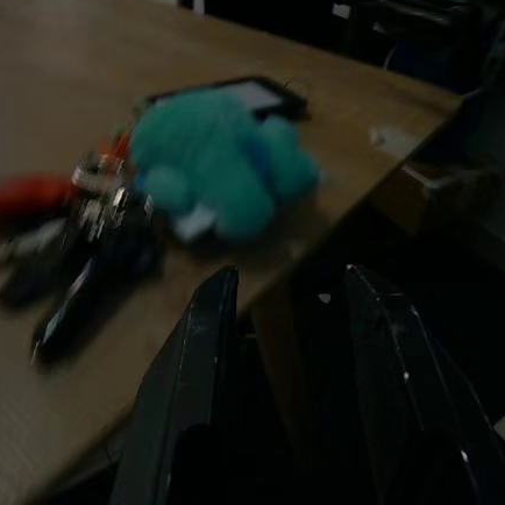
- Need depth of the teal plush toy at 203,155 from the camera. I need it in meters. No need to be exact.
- ~0.22 meters.
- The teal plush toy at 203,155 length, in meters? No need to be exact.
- ~0.09 meters.
